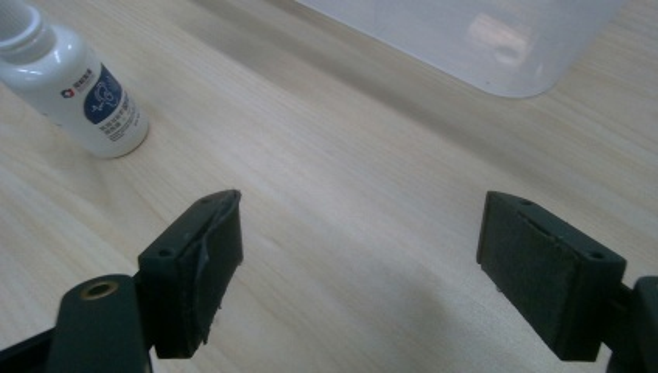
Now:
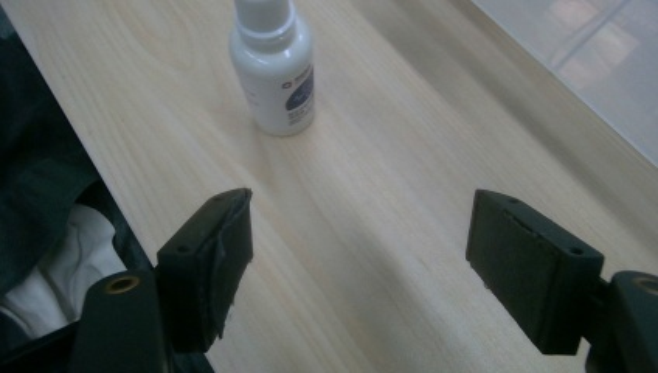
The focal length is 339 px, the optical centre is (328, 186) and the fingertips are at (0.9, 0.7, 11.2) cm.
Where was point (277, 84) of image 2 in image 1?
[54, 94]
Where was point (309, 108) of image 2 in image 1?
[128, 120]
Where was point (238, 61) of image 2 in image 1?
[8, 79]
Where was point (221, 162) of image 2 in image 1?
[57, 198]
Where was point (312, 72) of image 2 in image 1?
[111, 81]
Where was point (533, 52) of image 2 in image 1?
[354, 24]
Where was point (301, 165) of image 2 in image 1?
[143, 182]
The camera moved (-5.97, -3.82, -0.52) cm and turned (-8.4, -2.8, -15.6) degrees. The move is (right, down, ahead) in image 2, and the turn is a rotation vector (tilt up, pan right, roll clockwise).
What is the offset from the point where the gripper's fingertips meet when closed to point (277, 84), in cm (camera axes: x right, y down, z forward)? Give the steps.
In image 1: (54, 94)
Lens distortion: small
Corrected for the turn = (54, 94) rotated by (8.4, 2.8, 15.6) degrees = (105, -29)
Disparity in x = 105 - 277 = -172 px
Pixels from centre = 105 - 328 = -223 px
Depth = (focal length · move right - pixels from centre · move ahead) / disparity = (339 · (-5.97) - (-223) · (-0.52)) / (-172) = (-2023.83 - 115.96) / (-172) = -2139.79 / (-172) = 12.4 cm
Right of the camera = (x - centre x) · depth / focal length = (277 - 328) · 12.4 / 339 = -1.9 cm
Down from the camera = (y - centre y) · depth / focal length = (84 - 186) · 12.4 / 339 = -3.7 cm
Offset = (right, down, depth) - fingertips = (-1.9, -3.7, 12.4) - (0.9, 0.7, 11.2) = (-2.8, -4.4, 1.2) cm
Would closing now pinch that exact spot? no
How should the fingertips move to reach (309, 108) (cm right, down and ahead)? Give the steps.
In image 1: (128, 120)
Lens distortion: small
Corrected for the turn = (128, 120) rotated by (8.4, 2.8, 15.6) degrees = (172, 18)
Disparity in x = 172 - 309 = -137 px
Pixels from centre = 172 - 328 = -156 px
Depth = (focal length · move right - pixels from centre · move ahead) / disparity = (339 · (-5.97) - (-156) · (-0.52)) / (-137) = (-2023.83 - 81.12) / (-137) = -2104.95 / (-137) = 15.4 cm
Right of the camera = (x - centre x) · depth / focal length = (309 - 328) · 15.4 / 339 = -0.9 cm
Down from the camera = (y - centre y) · depth / focal length = (108 - 186) · 15.4 / 339 = -3.5 cm
Offset = (right, down, depth) - fingertips = (-0.9, -3.5, 15.4) - (0.9, 0.7, 11.2) = (-1.8, -4.2, 4.2) cm
Would closing now pinch that exact spot? no
